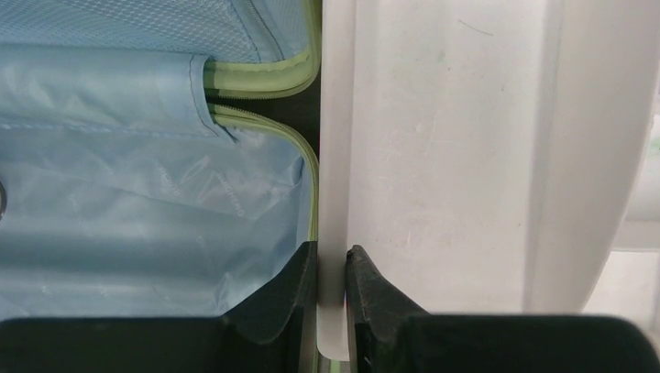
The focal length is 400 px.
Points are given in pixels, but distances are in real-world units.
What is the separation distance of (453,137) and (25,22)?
0.262 meters

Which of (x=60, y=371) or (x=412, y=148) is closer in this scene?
(x=60, y=371)

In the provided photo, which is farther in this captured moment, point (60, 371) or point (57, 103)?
point (57, 103)

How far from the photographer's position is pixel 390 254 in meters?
0.193

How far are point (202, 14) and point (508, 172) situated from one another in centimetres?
18.7

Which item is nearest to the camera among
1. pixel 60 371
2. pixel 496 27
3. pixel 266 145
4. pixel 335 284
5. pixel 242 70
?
pixel 60 371

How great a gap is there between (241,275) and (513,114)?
260 millimetres

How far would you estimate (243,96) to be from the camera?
0.263 metres

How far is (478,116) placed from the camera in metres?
0.190

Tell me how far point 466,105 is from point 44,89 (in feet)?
0.854

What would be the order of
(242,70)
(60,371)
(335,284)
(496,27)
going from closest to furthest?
(60,371), (335,284), (496,27), (242,70)

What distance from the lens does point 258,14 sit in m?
0.224

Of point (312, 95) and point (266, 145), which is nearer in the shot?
point (312, 95)

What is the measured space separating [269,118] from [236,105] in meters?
0.024

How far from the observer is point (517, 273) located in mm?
201

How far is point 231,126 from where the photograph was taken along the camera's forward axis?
0.278m

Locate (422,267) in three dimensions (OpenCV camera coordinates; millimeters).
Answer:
(46, 41, 197)

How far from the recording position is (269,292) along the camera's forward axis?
0.093 metres

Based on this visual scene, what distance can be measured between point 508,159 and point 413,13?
8.3cm

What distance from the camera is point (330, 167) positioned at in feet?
0.442

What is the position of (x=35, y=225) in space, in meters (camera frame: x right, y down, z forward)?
(-0.276, 0.037, 0.373)

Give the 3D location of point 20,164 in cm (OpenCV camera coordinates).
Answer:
(-28.6, -2.0, 37.0)

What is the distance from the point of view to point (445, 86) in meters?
0.188
